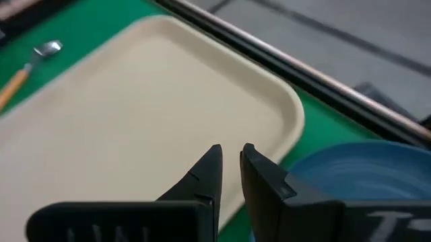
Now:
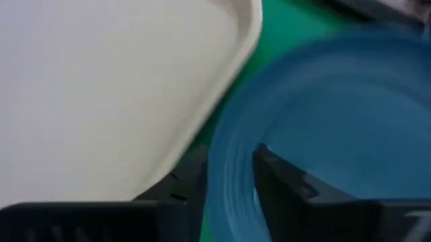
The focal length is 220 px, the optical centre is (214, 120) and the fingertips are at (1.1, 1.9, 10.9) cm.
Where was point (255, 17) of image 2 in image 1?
[298, 116]
